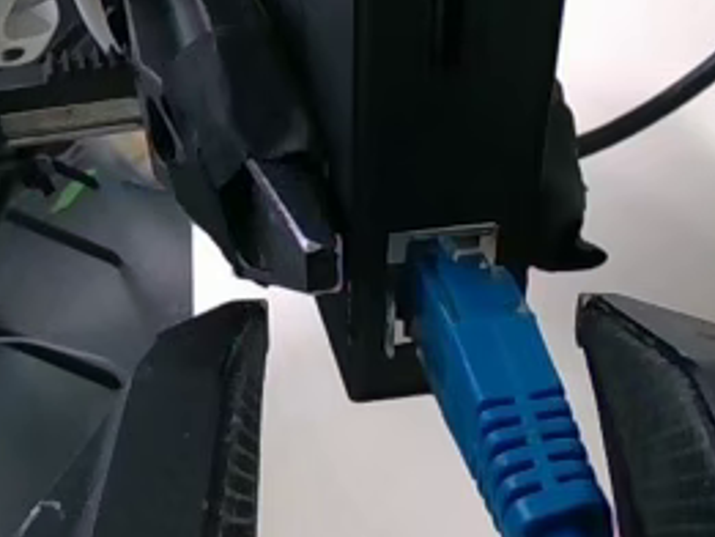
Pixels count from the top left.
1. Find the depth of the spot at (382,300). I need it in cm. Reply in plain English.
The spot at (382,300) has a depth from the camera of 11.6 cm.
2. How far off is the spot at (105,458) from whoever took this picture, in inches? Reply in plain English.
Relative to the camera, the spot at (105,458) sits at a depth of 2.7 in.
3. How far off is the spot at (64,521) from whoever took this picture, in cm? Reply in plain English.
The camera sees the spot at (64,521) at a depth of 6.6 cm.
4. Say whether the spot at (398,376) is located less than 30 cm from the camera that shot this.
yes
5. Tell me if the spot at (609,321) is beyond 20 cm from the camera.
no
